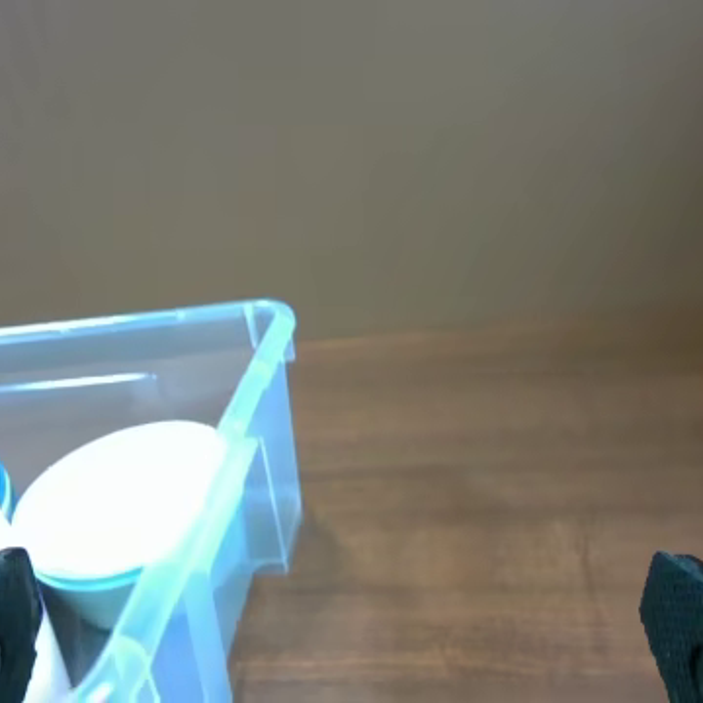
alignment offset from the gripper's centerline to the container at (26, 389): 0.222 meters left and 0.127 meters down.
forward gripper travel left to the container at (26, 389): 0.296 meters.
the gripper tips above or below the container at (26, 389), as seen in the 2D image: Below.
